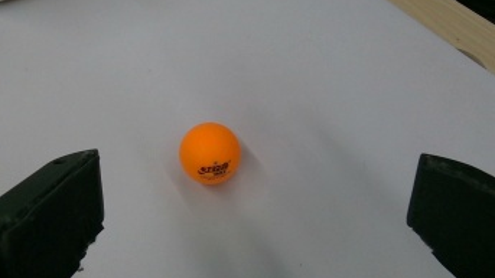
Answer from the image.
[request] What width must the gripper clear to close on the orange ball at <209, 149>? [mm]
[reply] I'd say 38 mm.
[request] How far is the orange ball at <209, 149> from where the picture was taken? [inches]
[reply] Roughly 7.4 in from the viewpoint.
